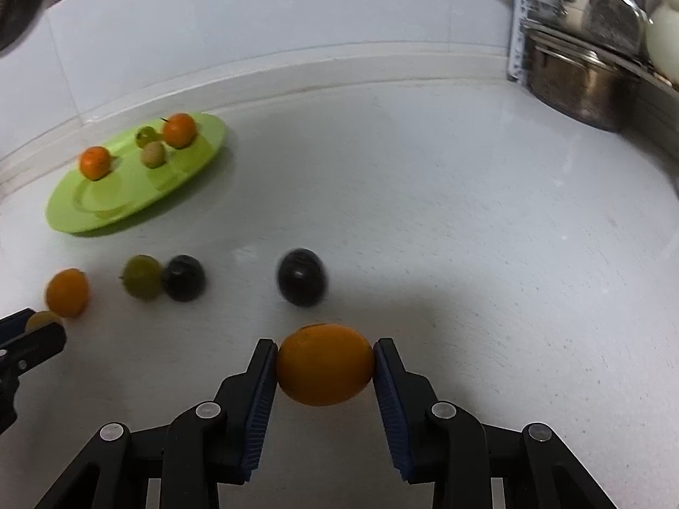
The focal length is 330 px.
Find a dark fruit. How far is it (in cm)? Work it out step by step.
Pixel: (300, 270)
Endpoints: (302, 249), (302, 306)
Apparent size = 306 - 249 = 57 px
Real size ~ 3.0 cm
Distance from the camera = focal length * real size / apparent size = 330 * 3.0 / 57 = 17.4 cm
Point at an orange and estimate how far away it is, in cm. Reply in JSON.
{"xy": [324, 363], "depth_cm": 10.2}
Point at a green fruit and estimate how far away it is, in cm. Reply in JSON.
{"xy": [141, 273], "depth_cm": 18.1}
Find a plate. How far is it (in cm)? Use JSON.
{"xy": [82, 205], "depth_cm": 27.5}
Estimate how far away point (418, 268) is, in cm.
19.5
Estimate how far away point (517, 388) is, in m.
0.136
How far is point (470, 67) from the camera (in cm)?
44.9
